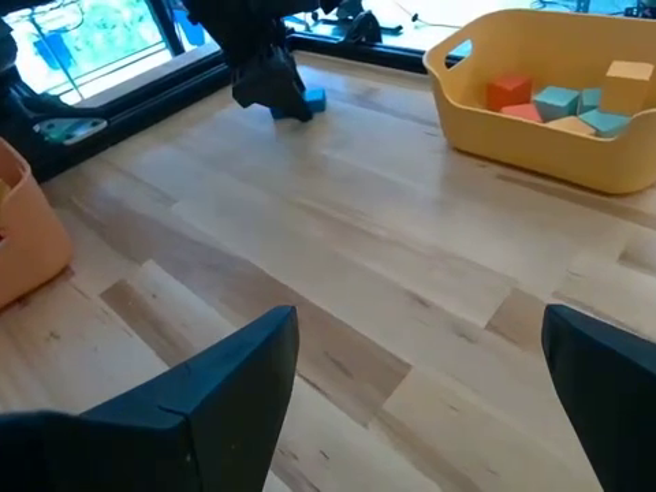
Should the gripper move right or left so that it ends up farther from the red block located at (509, 89)?
left
Is the gripper located left or right of the yellow bin located at (558, 47) in the camera view?
left
